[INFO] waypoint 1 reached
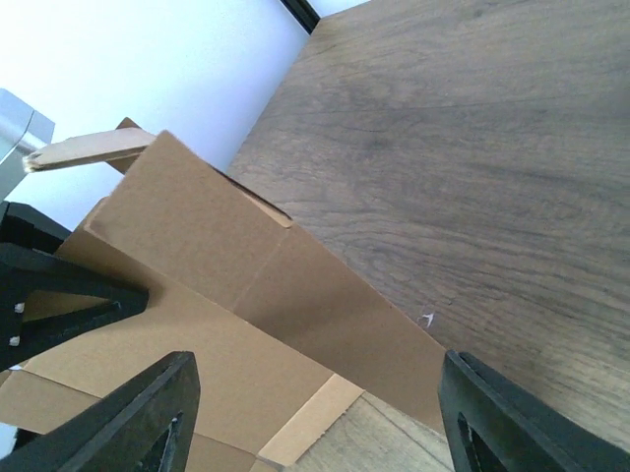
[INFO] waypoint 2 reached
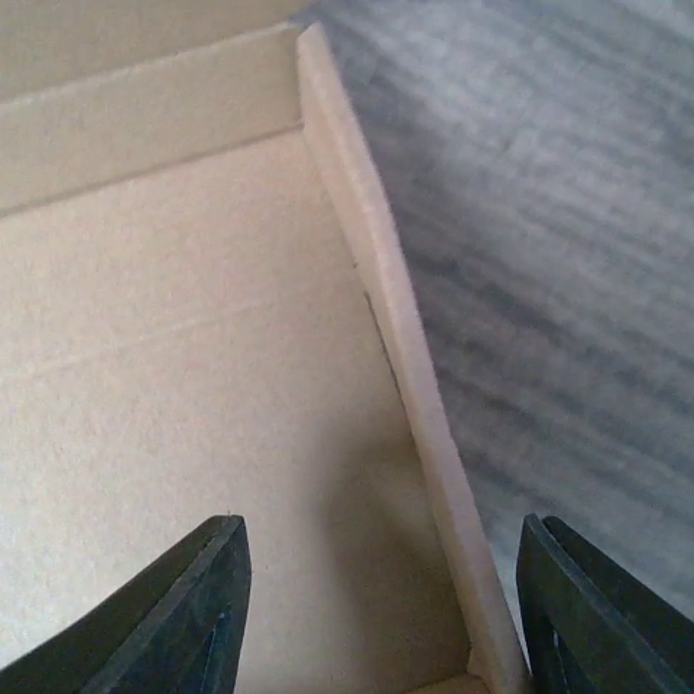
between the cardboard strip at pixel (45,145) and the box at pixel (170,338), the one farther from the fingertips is the cardboard strip.
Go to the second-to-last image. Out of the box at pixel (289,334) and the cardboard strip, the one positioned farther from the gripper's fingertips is the cardboard strip.
